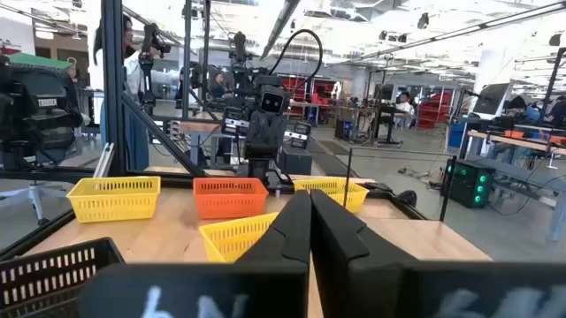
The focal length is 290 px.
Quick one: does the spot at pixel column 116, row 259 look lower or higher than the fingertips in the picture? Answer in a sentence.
The spot at pixel column 116, row 259 is lower in the picture.
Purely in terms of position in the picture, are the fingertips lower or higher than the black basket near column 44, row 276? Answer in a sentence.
The fingertips are higher in the picture.
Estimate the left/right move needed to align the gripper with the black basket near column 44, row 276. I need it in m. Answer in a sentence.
Taken left-right from the claw, the black basket near column 44, row 276 is located 0.31 m left.
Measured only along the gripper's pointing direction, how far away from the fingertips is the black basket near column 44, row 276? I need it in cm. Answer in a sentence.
Looking down the gripper's axis, the fingertips are behind the black basket near column 44, row 276 by 18 cm.
